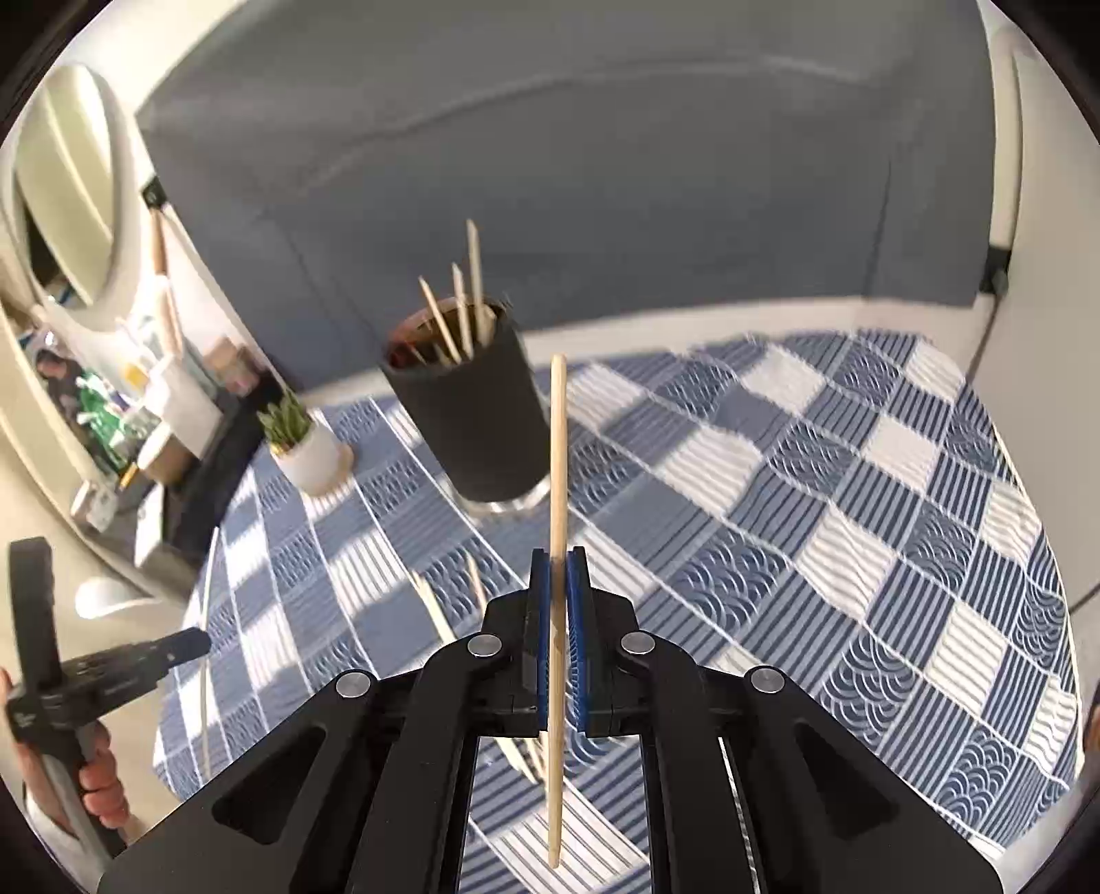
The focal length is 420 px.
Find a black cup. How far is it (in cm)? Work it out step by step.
Position in the image: (479, 414)
Opposite edges: (416, 425), (532, 382)
Apparent size = √((532 − 416)² + (425 − 382)²) = 124 px
Real size ≈ 9.3 cm
Depth = focal length × real size ÷ apparent size = 420 × 9.3 ÷ 124 = 31.5 cm
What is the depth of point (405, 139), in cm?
33.9
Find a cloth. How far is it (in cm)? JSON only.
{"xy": [815, 504], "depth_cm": 29.8}
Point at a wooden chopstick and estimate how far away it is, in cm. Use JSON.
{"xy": [441, 318], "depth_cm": 32.2}
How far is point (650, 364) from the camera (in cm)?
45.6
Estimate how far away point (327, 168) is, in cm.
35.7
